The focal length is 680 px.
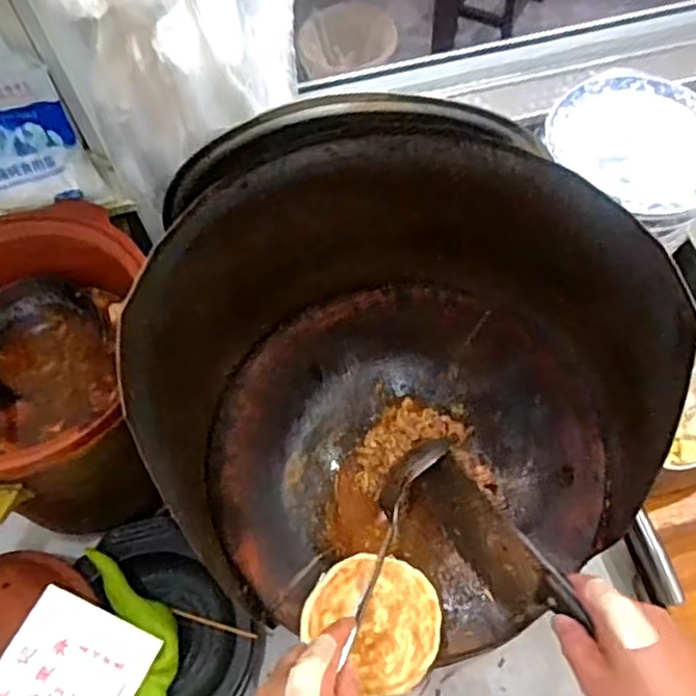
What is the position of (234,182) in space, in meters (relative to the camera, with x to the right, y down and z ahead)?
(-0.089, -0.128, 0.567)

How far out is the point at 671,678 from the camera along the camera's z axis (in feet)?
1.26

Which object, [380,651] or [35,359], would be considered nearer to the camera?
[380,651]

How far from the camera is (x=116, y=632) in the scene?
591mm

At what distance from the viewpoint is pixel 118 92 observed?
0.51m

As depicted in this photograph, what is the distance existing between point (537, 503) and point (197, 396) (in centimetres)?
34.0

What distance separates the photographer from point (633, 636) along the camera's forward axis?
0.41m

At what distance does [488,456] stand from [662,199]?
28.5 centimetres

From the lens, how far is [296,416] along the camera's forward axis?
0.67 metres

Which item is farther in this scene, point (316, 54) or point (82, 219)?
point (316, 54)

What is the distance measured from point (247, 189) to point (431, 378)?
0.834 feet

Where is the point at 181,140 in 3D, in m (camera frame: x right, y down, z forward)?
(-0.122, -0.149, 0.534)

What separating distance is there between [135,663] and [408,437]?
0.32m

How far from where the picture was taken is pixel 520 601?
530mm

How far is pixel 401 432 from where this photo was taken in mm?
657

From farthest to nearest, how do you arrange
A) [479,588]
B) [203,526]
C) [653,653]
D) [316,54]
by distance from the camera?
[316,54]
[203,526]
[479,588]
[653,653]

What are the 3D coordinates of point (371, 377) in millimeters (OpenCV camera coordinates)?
(26, 34, 691)

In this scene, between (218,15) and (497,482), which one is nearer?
(218,15)

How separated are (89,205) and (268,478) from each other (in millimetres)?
297

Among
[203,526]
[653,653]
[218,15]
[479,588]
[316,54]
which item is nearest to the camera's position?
[653,653]

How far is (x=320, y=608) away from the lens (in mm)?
559

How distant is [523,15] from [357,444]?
210.2 centimetres

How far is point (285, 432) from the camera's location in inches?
26.06
